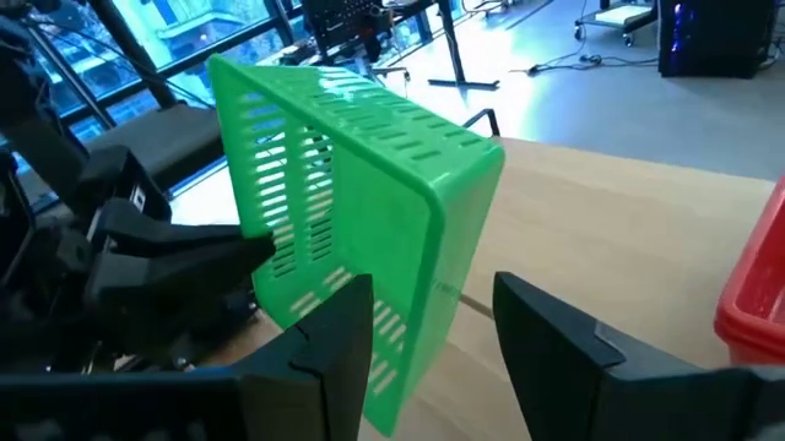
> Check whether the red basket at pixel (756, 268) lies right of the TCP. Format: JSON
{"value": true}
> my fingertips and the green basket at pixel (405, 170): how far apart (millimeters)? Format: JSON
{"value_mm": 34}
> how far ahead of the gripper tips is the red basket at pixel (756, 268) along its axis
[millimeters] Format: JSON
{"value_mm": 64}
